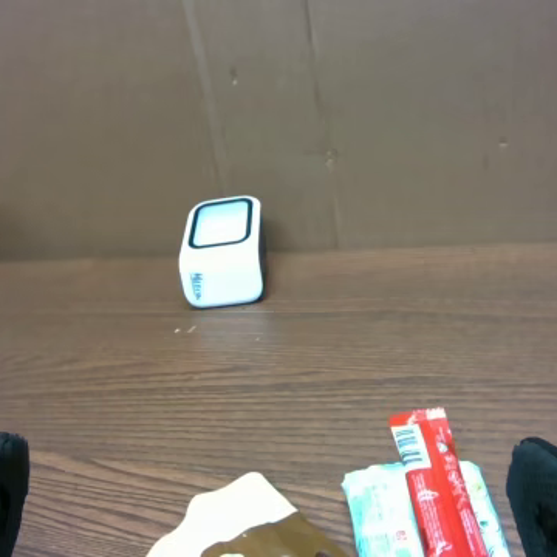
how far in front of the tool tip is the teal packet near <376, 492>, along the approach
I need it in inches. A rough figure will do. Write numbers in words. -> Five inches
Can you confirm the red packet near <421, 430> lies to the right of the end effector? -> Yes
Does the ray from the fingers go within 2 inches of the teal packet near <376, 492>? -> No
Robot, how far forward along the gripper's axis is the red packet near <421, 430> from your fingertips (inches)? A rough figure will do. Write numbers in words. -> Six inches
